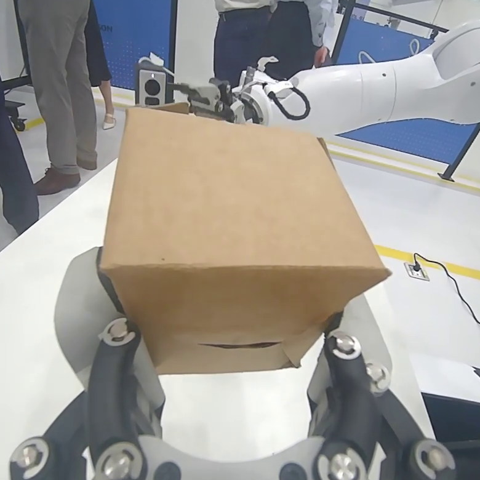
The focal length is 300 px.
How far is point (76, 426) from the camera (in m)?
0.08
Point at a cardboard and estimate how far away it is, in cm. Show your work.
Location: (236, 243)
Edge pixels: (106, 234), (388, 275)
Size in pixels = √((388 − 106)² + (275 − 234)²) = 285 px
Real size ≈ 8.0 cm
Distance = focal length × real size / size in pixels = 300 × 8.0 / 285 = 8.4 cm
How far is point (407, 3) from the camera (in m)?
3.63
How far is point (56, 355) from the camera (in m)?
0.31
